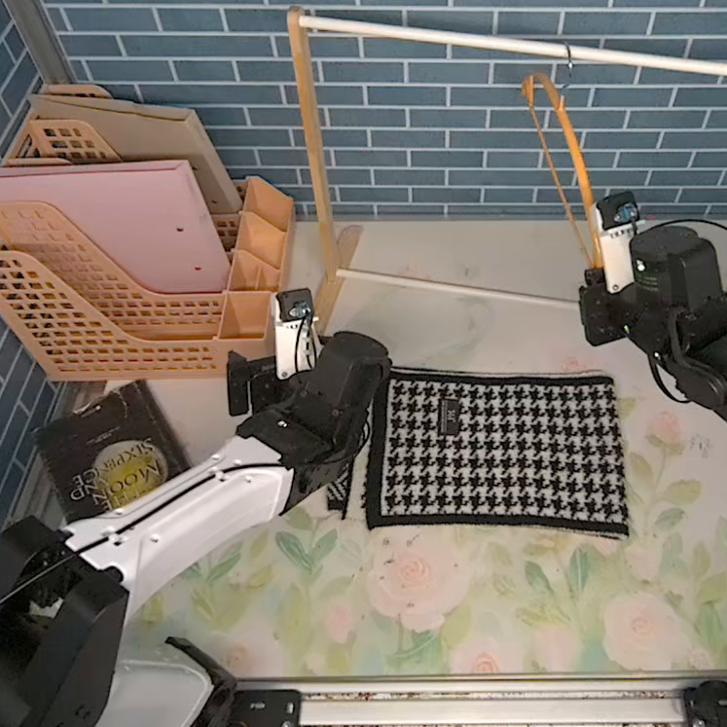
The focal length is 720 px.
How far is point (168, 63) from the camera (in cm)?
104.1
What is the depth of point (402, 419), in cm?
96.7
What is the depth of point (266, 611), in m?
0.834
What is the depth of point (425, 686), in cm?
79.5
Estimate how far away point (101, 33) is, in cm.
99.9
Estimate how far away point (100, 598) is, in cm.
42.4
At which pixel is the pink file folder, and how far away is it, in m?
(147, 226), 0.929 m
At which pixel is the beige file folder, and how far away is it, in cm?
(142, 132), 96.6 cm
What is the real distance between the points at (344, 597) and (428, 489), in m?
0.160
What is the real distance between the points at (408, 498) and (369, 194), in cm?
54.8
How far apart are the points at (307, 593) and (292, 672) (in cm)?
8.3
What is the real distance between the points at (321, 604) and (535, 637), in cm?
25.0
